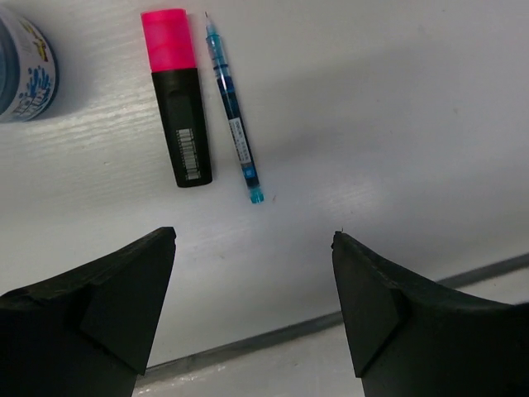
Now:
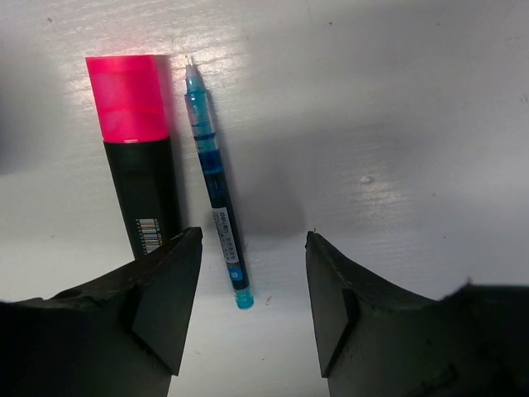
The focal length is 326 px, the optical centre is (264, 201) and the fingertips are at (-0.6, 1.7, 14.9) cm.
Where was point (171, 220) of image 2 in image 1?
[201, 130]
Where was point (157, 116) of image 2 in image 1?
[188, 51]
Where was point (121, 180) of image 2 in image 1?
[164, 99]
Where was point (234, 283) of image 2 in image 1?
[247, 180]
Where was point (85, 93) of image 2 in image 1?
[132, 44]
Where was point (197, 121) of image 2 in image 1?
[215, 55]
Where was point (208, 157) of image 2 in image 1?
[224, 81]
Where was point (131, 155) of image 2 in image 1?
[173, 78]
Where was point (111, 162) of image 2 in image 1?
[156, 87]
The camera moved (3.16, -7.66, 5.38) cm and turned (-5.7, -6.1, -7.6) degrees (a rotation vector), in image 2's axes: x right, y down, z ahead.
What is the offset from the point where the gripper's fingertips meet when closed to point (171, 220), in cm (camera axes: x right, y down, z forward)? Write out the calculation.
Match in image 1: (201, 130)
Lens distortion: small
Without the rotation = (201, 130) rotated by (5.7, 6.1, 7.6) degrees = (247, 91)
Disparity in y = 91 - 220 = -129 px
Pixels from centre = 91 - 201 = -110 px
Depth = (focal length × move down - pixels from centre × move ahead) / disparity = (326 × (-7.66) - (-110) × 5.38) / (-129) = (-2497.16 - (-591.8)) / (-129) = -1905.36 / (-129) = 14.8 cm
Right of the camera = (x - centre x) × depth / focal length = (171 - 264) × 14.8 / 326 = -4.2 cm
Down from the camera = (y - centre y) × depth / focal length = (220 - 201) × 14.8 / 326 = 0.9 cm
From the fingertips = (right, down, depth) - fingertips = (-4.2, 0.9, 14.8) - (-0.6, 1.7, 14.9) = (-3.6, -0.8, -0.1) cm
If I closed now, would that point be between the fingertips? maybe
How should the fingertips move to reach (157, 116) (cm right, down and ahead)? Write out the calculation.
Match in image 1: (188, 51)
Lens distortion: small
Without the rotation = (188, 51) rotated by (5.7, 6.1, 7.6) degrees = (244, 6)
Disparity in y = 6 - 116 = -110 px
Pixels from centre = 6 - 201 = -195 px
Depth = (focal length × move down - pixels from centre × move ahead) / disparity = (326 × (-7.66) - (-195) × 5.38) / (-110) = (-2497.16 - (-1049.1)) / (-110) = -1448.06 / (-110) = 13.2 cm
Right of the camera = (x - centre x) × depth / focal length = (157 - 264) × 13.2 / 326 = -4.3 cm
Down from the camera = (y - centre y) × depth / focal length = (116 - 201) × 13.2 / 326 = -3.4 cm
From the fingertips = (right, down, depth) - fingertips = (-4.3, -3.4, 13.2) - (-0.6, 1.7, 14.9) = (-3.7, -5.1, -1.7) cm
If I closed now, would that point be between the fingertips? no
